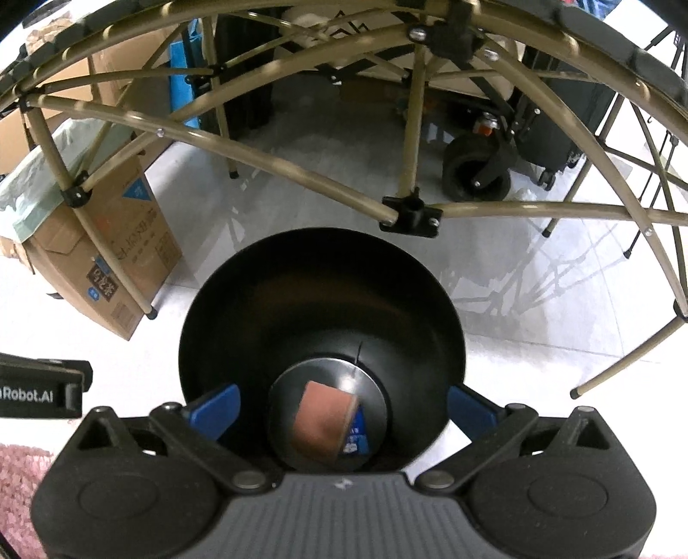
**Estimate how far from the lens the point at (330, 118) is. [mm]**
That's 928 mm.

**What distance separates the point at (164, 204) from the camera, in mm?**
Roughly 695 mm.

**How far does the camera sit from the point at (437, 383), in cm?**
The point at (437, 383) sits about 27 cm away.

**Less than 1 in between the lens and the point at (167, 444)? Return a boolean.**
False

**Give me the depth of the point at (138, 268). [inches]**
It's 19 in away.

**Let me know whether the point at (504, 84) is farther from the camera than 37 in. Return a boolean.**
False

